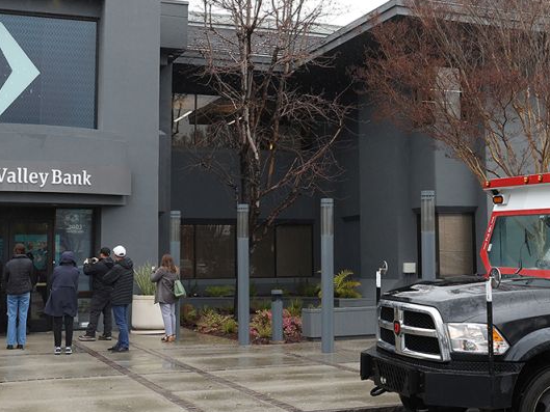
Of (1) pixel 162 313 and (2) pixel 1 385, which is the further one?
(1) pixel 162 313

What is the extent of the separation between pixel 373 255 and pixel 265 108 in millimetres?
6051

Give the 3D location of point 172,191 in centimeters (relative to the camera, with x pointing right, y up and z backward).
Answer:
(-307, 46, -2779)

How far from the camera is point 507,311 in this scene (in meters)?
7.78

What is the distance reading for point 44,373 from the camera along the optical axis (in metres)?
13.6

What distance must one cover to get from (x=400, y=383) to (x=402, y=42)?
13168 millimetres

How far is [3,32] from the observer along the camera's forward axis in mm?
20331

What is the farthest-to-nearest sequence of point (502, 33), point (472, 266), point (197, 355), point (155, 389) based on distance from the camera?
point (472, 266) > point (502, 33) > point (197, 355) > point (155, 389)

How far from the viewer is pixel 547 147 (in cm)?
1836

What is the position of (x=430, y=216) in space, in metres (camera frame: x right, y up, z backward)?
(2.58, -0.17, -14.79)

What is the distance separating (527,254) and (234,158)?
63.6 ft

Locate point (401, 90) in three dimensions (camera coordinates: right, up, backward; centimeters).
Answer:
(311, 283, -2186)

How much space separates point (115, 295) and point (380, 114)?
9.16 metres

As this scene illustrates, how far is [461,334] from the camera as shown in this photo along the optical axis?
785 cm

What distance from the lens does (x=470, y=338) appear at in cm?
780

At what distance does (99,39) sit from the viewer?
68.9ft

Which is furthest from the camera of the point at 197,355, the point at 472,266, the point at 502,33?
the point at 472,266

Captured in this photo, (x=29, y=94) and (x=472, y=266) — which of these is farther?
(x=472, y=266)

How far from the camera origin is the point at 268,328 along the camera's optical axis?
58.6 feet

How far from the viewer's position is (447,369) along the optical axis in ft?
25.8

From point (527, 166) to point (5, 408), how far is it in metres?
13.6

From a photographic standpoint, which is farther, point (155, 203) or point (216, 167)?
point (216, 167)

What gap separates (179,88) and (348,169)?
230 inches
